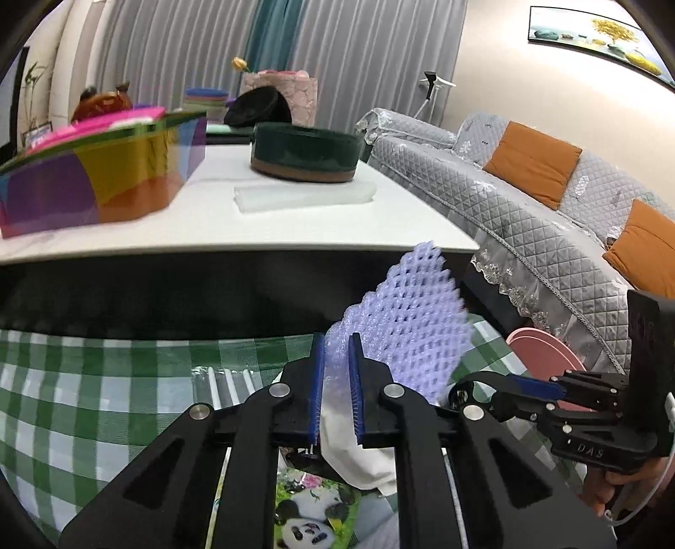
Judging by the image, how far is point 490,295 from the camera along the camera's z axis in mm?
759

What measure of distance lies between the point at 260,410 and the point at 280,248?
117 millimetres

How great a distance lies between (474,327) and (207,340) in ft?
0.975

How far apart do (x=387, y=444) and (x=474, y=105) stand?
2.292 meters

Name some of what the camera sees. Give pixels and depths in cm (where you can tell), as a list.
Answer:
- grey sofa (522, 224): 62.4 cm
- dark green round tin (306, 150): 26.3 cm
- white foam sheet (304, 197): 22.4 cm
- white table (295, 228): 18.6 cm
- colourful box (101, 178)
- purple foam net (416, 321)

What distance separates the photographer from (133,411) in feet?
0.424

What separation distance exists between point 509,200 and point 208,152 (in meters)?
0.817

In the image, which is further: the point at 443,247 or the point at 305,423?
the point at 443,247

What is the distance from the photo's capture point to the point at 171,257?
14.5 cm

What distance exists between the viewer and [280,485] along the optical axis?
0.110 m

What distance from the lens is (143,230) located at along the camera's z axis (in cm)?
14.5

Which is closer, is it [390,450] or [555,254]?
[390,450]

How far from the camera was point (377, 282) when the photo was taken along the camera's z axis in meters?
0.217

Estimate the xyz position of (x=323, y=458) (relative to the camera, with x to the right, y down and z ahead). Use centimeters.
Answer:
(-0.9, 11.2, 13.0)

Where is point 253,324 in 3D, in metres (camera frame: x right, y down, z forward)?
(-0.069, 0.041, 0.203)

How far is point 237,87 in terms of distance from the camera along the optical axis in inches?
53.57

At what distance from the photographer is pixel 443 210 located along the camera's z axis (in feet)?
3.096
